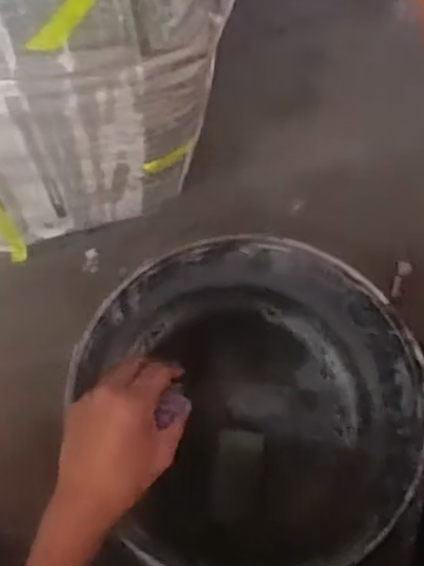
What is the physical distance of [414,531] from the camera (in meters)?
0.648

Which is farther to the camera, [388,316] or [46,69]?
[388,316]

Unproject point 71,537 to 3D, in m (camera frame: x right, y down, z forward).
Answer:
(-0.102, 0.183, 0.520)

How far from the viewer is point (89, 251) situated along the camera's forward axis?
3.081 feet

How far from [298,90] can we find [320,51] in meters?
0.056

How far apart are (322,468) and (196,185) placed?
0.400 meters

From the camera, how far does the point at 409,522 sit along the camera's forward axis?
653 millimetres

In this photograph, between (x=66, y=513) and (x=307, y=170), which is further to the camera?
(x=307, y=170)

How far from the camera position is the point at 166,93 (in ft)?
1.804

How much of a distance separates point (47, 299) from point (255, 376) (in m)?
0.290

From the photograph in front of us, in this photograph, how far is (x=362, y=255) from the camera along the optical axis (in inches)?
37.39

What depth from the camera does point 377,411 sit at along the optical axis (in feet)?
2.399

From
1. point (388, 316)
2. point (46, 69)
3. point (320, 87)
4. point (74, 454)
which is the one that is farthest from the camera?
point (320, 87)

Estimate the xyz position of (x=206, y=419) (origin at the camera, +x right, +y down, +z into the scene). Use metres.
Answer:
(-0.006, 0.141, 0.754)

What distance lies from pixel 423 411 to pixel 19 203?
41.8 centimetres

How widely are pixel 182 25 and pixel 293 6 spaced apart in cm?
42.5

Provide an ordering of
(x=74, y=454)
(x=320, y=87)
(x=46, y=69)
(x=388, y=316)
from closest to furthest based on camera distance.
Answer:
(x=46, y=69) → (x=74, y=454) → (x=388, y=316) → (x=320, y=87)

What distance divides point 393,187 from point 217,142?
9.18 inches

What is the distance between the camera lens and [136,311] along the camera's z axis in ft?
2.203

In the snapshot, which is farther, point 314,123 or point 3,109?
point 314,123

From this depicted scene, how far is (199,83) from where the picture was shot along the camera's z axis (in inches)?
22.02

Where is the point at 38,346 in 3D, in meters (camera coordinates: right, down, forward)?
(-0.231, 0.084, 0.942)

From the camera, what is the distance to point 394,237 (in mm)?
927
